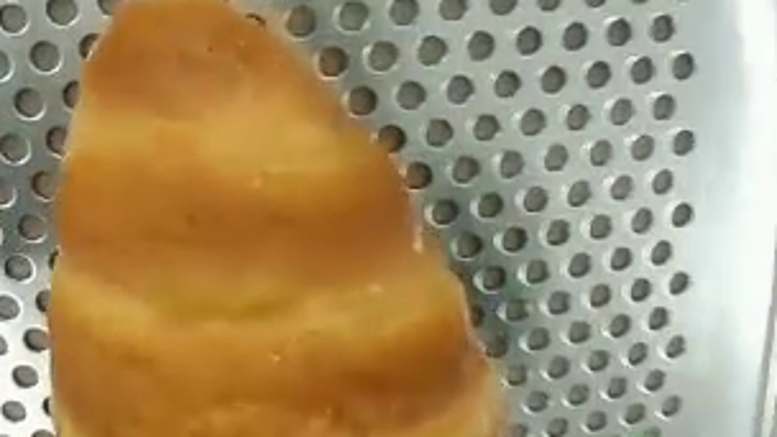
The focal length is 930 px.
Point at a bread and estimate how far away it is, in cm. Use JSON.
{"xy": [277, 402], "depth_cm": 11.4}
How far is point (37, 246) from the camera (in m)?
0.149
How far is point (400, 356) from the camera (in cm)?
11.8
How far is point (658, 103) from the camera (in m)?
0.154
